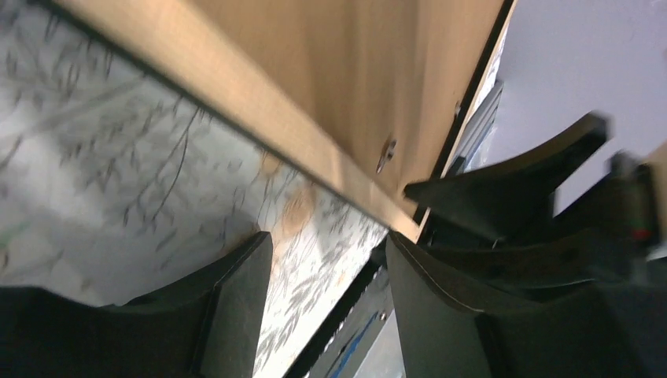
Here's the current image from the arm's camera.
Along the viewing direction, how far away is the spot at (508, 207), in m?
0.212 m

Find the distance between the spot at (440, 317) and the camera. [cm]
7.5 cm

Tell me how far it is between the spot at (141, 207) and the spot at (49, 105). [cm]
3.5 cm

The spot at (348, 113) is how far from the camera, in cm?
17.2 cm

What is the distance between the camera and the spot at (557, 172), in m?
0.183 m

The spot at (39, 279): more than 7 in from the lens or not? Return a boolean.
False

